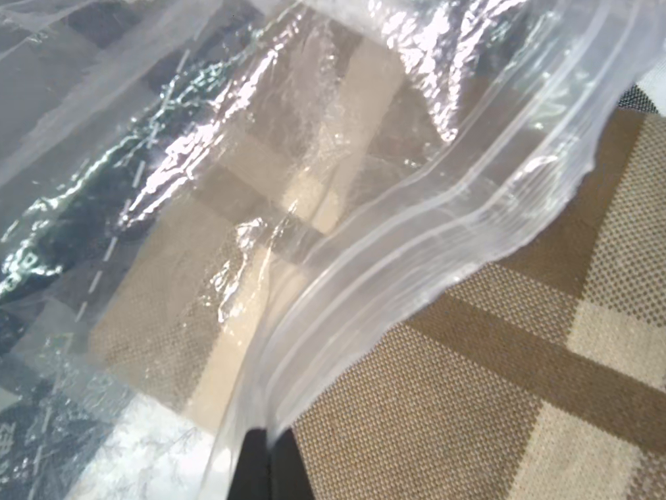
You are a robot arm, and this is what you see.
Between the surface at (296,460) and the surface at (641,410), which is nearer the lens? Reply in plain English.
From the camera's viewpoint, the closer of the surface at (641,410) and the surface at (296,460) is the surface at (296,460).
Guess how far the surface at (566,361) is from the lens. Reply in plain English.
In camera coordinates, the surface at (566,361) has a depth of 19.5 centimetres.
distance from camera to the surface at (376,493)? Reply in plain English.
Measured from the camera, the surface at (376,493) is 20.6 centimetres away.
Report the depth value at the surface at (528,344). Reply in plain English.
The surface at (528,344) is at a depth of 19.8 centimetres.
